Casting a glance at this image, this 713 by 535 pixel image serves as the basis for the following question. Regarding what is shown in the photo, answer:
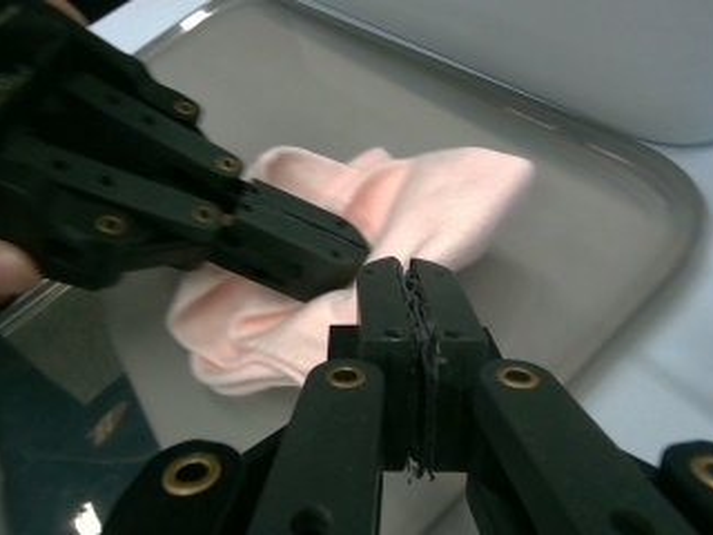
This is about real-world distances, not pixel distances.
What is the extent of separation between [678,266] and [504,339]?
0.05 metres

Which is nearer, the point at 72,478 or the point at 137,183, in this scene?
the point at 137,183

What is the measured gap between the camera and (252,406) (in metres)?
0.15

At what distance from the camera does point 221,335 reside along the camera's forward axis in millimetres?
126

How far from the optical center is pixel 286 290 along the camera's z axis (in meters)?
0.12

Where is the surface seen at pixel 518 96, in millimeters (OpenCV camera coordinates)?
(64, -67, 190)

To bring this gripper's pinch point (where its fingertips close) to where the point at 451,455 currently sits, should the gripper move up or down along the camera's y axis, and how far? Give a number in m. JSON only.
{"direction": "down", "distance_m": 0.021}

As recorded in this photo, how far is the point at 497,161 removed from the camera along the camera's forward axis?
0.10 meters

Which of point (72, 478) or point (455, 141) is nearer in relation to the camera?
point (72, 478)

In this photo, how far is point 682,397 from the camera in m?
0.12

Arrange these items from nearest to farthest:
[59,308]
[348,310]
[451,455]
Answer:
[451,455] → [348,310] → [59,308]

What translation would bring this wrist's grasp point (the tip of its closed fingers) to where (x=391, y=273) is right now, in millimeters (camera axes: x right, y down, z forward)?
(-3, -7, -21)

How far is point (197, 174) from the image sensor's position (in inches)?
5.23

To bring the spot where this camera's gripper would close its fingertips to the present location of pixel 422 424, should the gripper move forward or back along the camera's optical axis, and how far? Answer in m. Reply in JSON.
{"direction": "back", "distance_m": 0.035}

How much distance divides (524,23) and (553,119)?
35 millimetres

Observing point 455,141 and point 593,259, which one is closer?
point 593,259

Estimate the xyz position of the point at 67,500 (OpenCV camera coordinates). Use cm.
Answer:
(-9.0, 7.3, 15.0)

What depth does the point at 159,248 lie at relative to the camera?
0.12 m

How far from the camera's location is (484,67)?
0.20m

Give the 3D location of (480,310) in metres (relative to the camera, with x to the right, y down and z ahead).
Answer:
(0.038, 0.013, 0.147)

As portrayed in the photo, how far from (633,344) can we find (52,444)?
186 millimetres

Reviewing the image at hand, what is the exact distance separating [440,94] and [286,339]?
14.5cm

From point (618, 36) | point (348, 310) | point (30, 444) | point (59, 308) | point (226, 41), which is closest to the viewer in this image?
point (348, 310)

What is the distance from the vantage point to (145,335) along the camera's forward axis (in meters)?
0.18

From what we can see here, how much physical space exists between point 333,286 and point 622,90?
0.11m

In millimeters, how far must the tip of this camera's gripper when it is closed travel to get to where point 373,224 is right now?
25

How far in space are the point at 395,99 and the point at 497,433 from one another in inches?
7.13
